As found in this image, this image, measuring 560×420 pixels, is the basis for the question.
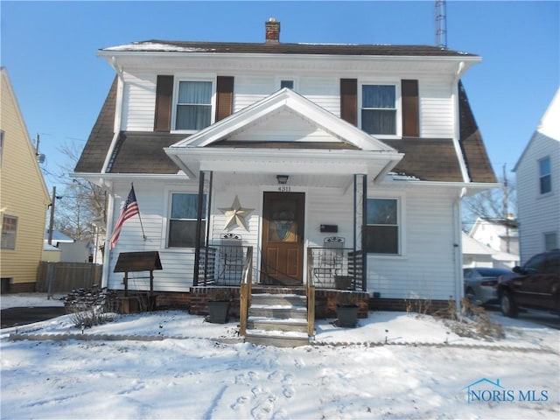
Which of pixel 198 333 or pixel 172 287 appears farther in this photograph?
pixel 172 287

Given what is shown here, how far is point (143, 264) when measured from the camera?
27.4 ft

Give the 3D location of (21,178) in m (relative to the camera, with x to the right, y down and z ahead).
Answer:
(-10.83, -1.30, 16.30)

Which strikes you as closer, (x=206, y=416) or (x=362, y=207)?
(x=206, y=416)

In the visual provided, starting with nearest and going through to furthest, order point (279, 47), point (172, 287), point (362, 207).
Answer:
point (362, 207)
point (172, 287)
point (279, 47)

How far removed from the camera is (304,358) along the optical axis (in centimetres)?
554

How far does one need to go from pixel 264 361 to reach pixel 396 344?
86.6 inches

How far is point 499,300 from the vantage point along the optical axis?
432 inches

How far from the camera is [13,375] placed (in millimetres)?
4723

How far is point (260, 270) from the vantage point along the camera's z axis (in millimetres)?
9195

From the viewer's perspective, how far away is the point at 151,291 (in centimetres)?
862

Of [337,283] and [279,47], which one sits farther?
[279,47]

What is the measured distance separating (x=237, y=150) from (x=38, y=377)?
481 cm

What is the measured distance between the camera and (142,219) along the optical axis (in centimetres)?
952

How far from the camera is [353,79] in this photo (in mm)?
10125

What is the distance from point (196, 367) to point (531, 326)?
24.3ft

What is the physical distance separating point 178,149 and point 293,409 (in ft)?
17.2

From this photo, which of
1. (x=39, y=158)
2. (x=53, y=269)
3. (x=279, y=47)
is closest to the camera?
(x=279, y=47)

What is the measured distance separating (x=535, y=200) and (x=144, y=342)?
17.0m

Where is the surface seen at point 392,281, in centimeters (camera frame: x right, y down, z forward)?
(267, 169, 923)

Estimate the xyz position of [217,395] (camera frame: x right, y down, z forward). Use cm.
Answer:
(-67, 199, 420)

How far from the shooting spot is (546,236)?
16.2 metres

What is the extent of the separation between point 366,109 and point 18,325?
9.13 metres
